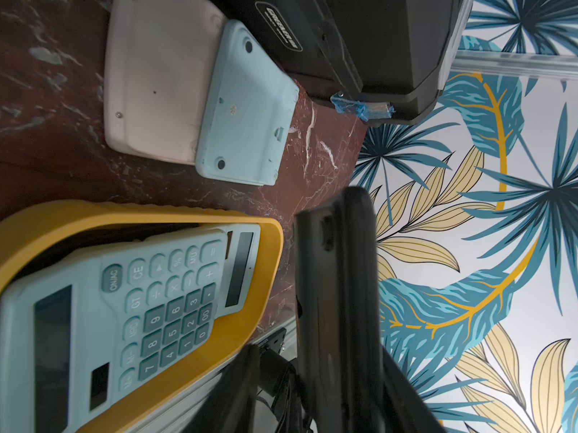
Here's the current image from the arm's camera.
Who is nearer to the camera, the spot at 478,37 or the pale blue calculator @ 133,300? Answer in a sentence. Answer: Depth-wise, of the spot at 478,37 and the pale blue calculator @ 133,300, the nearer is the pale blue calculator @ 133,300.
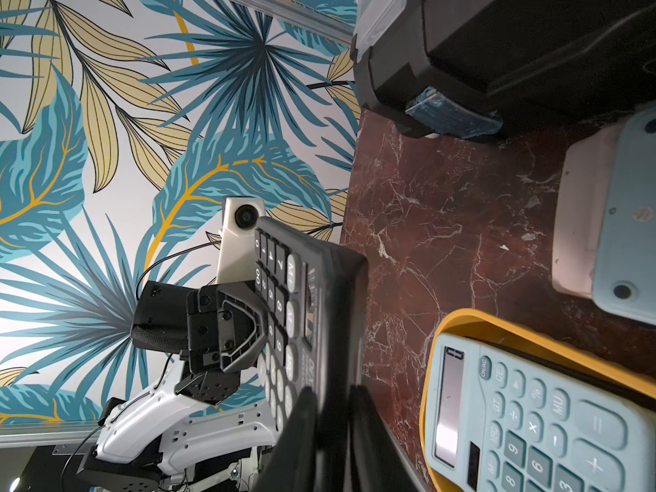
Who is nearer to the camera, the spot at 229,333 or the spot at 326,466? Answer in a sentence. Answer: Depth-wise, of the spot at 229,333 and the spot at 326,466, the nearer is the spot at 326,466.
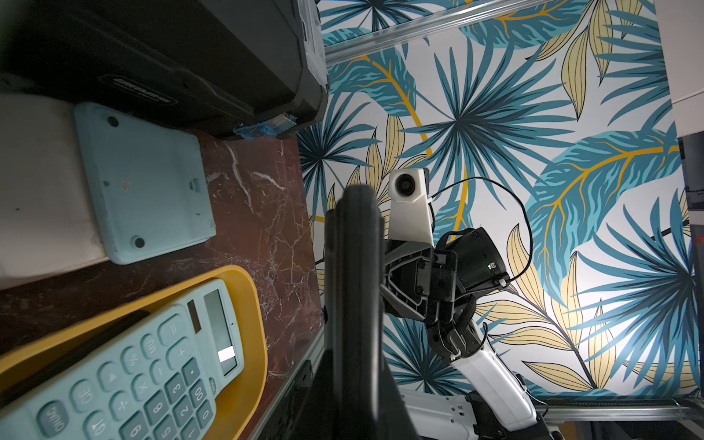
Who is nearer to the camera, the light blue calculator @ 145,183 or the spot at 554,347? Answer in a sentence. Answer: Depth-wise, of the light blue calculator @ 145,183 and the spot at 554,347, the nearer is the light blue calculator @ 145,183.
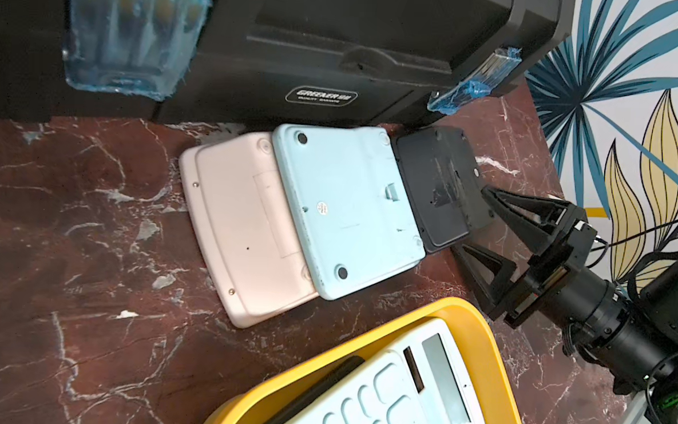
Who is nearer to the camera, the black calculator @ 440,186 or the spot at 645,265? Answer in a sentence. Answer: Depth-wise, of the black calculator @ 440,186 and the spot at 645,265, the nearer is the black calculator @ 440,186.
